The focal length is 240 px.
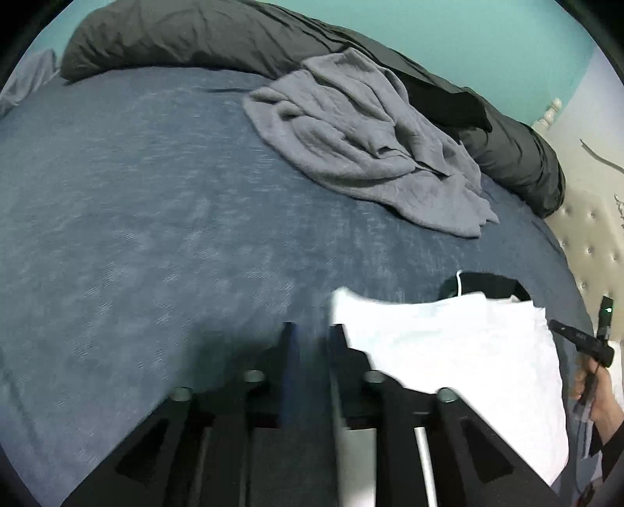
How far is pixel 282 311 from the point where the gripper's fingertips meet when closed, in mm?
28

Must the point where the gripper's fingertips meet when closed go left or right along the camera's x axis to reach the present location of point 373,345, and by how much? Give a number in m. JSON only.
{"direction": "right", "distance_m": 0.040}

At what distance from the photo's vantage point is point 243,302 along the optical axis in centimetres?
14.4

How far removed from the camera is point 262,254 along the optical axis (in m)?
0.167

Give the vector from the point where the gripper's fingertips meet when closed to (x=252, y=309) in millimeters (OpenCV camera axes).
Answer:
(-36, -9, 13)

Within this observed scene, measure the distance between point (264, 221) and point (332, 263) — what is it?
63 mm

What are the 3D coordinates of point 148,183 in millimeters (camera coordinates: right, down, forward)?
(-138, -71, 161)

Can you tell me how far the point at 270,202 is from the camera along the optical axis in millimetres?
198

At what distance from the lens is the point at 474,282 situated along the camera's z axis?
21.7 cm

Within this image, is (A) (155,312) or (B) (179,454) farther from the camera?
(A) (155,312)

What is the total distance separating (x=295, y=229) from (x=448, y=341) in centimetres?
15.5

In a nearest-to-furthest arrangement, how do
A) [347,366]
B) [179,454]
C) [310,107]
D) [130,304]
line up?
[179,454]
[347,366]
[130,304]
[310,107]

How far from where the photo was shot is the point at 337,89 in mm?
296

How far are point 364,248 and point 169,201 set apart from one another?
17.1 cm

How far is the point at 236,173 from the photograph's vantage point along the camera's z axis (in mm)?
202

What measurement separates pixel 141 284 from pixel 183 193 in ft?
0.277

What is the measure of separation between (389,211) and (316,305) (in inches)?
6.31

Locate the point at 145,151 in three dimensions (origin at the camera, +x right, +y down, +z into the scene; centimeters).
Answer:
(-16.5, -11.4, 17.7)

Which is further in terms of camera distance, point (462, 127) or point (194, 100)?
point (462, 127)

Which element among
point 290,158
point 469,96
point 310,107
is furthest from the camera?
point 469,96

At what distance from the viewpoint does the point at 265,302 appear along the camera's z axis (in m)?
0.149

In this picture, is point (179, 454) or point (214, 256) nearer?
point (179, 454)

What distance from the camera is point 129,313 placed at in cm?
11.1

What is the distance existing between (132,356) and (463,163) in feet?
1.881

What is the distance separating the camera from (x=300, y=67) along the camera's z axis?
1.142 feet

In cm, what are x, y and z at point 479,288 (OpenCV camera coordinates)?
(18.6, 2.3, 22.1)

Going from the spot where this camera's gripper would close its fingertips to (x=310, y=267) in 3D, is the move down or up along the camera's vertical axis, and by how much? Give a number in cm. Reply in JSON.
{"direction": "up", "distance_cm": 3.4}
